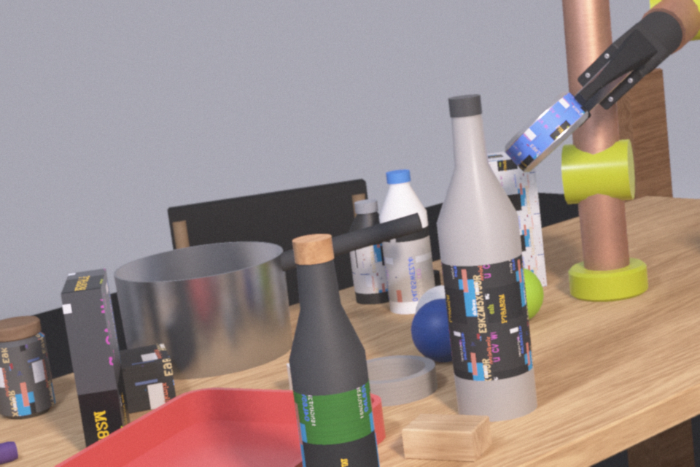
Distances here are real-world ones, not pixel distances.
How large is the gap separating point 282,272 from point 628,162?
42.9cm

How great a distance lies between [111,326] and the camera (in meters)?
1.370

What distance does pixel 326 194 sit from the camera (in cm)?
293.1

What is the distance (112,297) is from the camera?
6166 millimetres

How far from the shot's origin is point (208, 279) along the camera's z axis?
154.8 cm

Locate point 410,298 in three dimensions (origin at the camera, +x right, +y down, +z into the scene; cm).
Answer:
(7.5, 8.0, 173.6)

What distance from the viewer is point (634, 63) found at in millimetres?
1379

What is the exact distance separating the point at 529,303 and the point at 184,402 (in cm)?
44.0

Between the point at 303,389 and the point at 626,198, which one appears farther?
the point at 626,198

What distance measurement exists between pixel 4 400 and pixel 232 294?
27.2 centimetres

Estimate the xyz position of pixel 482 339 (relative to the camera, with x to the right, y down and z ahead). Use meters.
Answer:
(0.122, 0.098, 1.289)

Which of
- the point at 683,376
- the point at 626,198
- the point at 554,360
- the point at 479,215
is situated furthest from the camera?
the point at 626,198

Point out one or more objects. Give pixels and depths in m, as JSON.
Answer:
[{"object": "block", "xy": [447, 437], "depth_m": 1.210}, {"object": "box", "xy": [95, 354], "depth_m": 1.326}]

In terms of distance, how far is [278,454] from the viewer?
1.276 metres

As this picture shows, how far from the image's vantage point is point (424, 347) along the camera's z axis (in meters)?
1.491

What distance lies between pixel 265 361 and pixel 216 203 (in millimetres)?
1327

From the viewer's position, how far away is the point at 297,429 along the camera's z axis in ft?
4.402

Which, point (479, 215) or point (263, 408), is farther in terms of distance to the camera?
point (263, 408)
